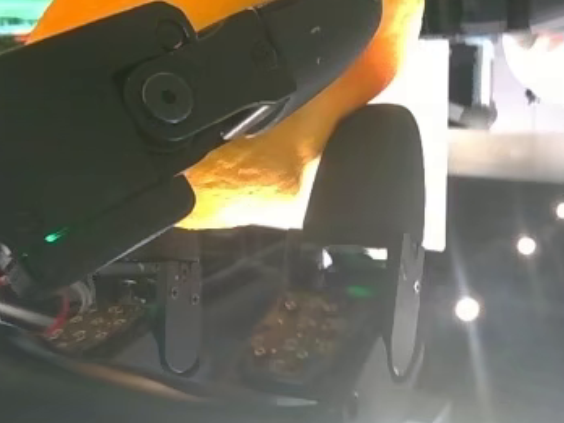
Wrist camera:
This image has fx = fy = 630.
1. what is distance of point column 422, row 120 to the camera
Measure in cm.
about 238.6 cm
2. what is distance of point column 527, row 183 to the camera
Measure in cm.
about 521.9 cm
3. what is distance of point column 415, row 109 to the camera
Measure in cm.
about 238.5 cm
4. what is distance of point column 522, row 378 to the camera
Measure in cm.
about 359.9 cm
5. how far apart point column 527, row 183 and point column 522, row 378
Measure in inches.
about 83.6 in
